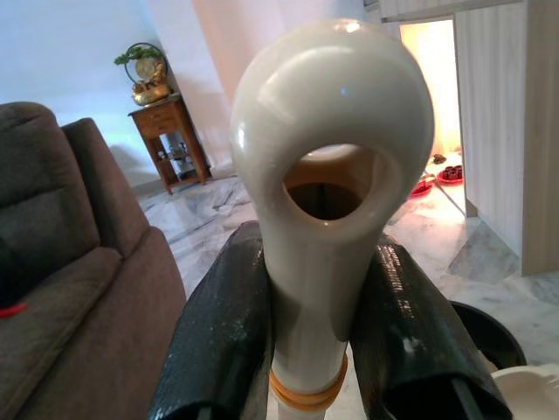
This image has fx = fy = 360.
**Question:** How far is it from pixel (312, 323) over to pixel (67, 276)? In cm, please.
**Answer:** 91.0 cm

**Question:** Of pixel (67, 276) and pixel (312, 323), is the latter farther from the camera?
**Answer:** no

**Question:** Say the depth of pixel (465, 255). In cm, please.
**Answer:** 127.5 cm

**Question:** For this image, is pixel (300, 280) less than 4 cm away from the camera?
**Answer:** no

